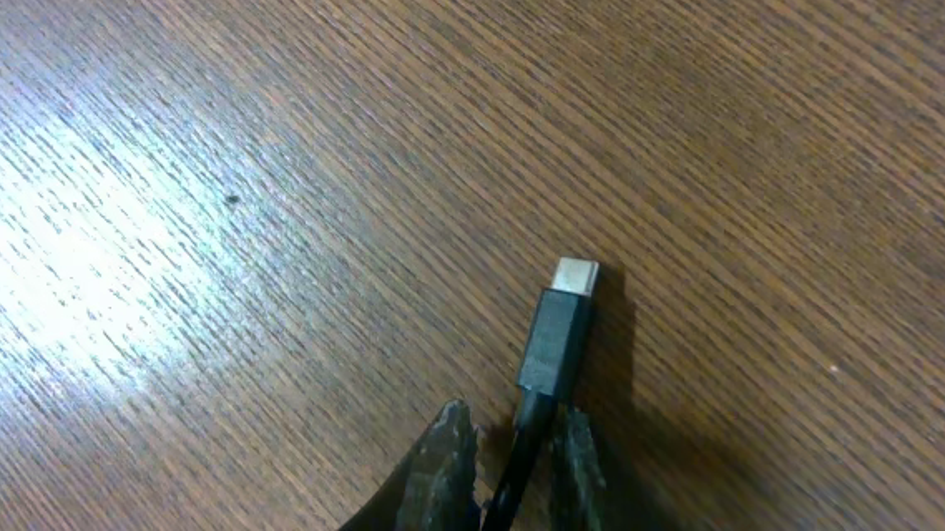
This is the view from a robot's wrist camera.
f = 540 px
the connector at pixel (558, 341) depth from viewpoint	3.7in
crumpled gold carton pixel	not in the image
